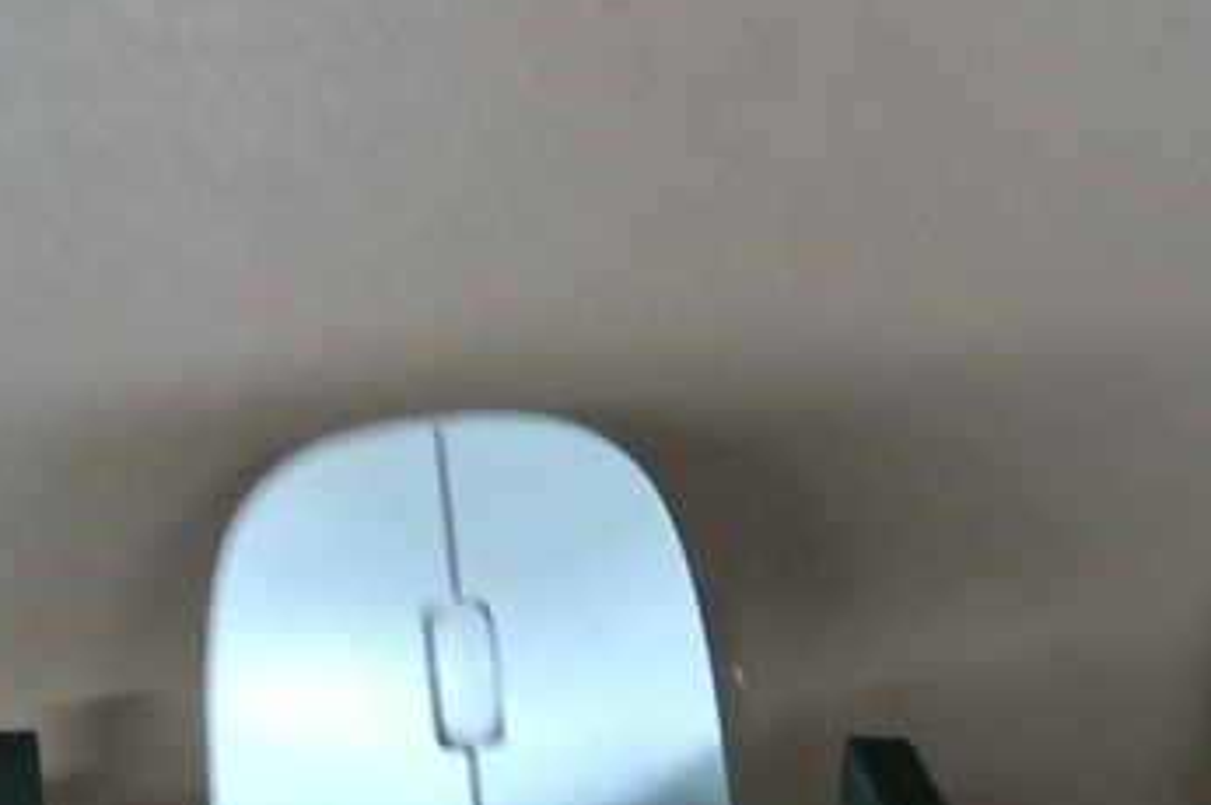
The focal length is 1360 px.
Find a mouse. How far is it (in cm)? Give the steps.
Location: (467, 764)
Endpoints: (207, 775), (723, 738)
Apparent size = √((723 - 207)² + (775 - 738)²) = 517 px
True size ≈ 5.7 cm
Depth = focal length · true size / apparent size = 1360 · 5.7 / 517 = 15.0 cm
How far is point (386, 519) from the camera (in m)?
0.154
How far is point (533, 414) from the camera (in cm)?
17.4
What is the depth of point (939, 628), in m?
0.181
